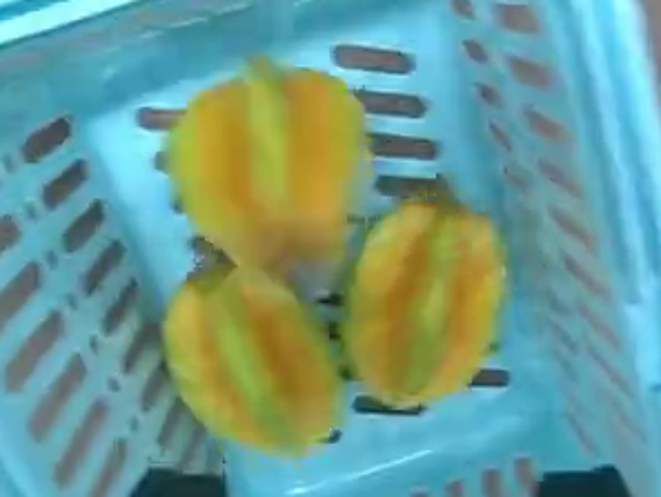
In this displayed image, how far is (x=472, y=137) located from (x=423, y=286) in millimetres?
80

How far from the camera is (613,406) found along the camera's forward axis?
0.324 metres

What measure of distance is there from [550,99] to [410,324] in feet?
0.454

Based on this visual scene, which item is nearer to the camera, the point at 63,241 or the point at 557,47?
the point at 557,47

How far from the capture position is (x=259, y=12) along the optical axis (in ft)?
1.238

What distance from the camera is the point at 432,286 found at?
0.366 meters

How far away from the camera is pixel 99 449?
1.094 feet

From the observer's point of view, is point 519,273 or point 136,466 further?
point 519,273

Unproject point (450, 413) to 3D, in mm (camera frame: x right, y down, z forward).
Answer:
(64, 87, 454)

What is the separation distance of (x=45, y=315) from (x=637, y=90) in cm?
21.9

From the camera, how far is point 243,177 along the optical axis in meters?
0.338

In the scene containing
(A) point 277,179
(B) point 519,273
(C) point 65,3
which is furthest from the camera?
(B) point 519,273

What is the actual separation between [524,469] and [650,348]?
188 mm

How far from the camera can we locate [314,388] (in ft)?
1.271

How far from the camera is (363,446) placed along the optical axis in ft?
1.500

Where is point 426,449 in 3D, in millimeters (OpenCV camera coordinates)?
(51, 106, 456)

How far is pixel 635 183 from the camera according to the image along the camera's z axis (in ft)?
0.773
